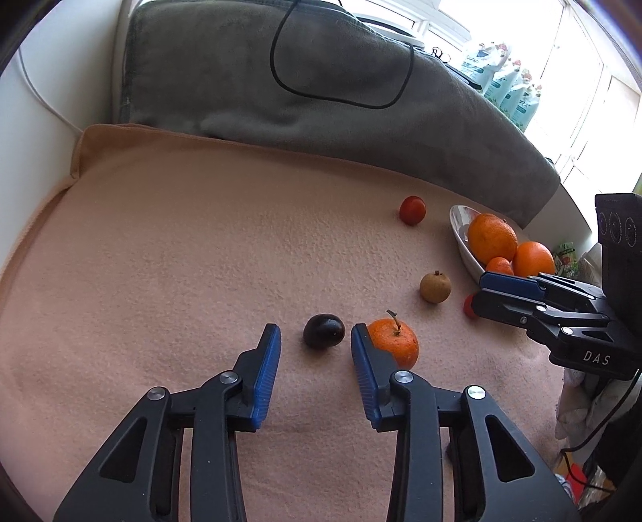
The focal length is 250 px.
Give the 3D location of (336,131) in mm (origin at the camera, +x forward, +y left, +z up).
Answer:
(251, -23, 155)

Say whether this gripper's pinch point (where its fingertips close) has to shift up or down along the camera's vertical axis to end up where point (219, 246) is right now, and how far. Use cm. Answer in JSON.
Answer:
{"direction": "up", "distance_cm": 5.0}

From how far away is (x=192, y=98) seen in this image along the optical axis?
0.688 feet

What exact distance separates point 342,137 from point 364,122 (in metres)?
0.032

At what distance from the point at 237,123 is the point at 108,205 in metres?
0.168

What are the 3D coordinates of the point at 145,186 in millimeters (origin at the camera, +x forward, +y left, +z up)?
(180, 160, 75)

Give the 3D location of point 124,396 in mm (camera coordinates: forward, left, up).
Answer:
(83, 97, -65)

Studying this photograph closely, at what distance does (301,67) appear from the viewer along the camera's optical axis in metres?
0.193

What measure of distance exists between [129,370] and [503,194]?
0.581 m

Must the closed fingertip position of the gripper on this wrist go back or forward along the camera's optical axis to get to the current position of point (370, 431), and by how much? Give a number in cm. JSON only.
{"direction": "back", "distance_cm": 1.9}

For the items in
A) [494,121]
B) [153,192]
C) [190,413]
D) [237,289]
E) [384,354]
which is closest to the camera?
[190,413]

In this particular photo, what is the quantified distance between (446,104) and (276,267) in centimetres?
28.8

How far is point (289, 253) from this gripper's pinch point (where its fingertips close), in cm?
7.2

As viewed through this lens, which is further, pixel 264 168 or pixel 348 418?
pixel 264 168

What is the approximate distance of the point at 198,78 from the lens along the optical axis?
0.191 m

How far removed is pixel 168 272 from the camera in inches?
5.49

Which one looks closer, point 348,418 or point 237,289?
point 348,418

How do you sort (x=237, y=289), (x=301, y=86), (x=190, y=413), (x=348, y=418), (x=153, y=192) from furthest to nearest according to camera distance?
(x=301, y=86) → (x=153, y=192) → (x=237, y=289) → (x=348, y=418) → (x=190, y=413)

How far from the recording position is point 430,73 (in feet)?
0.686

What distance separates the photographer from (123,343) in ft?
0.329

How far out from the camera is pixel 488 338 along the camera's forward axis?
0.183 metres

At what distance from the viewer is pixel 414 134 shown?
257 millimetres

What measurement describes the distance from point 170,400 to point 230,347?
0.199 ft

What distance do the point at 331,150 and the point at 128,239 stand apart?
23.4cm

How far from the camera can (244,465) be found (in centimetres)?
8.3

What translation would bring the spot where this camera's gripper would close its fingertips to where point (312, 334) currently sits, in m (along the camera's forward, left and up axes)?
(0.003, 0.002, -0.003)

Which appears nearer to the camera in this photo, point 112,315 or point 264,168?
point 112,315
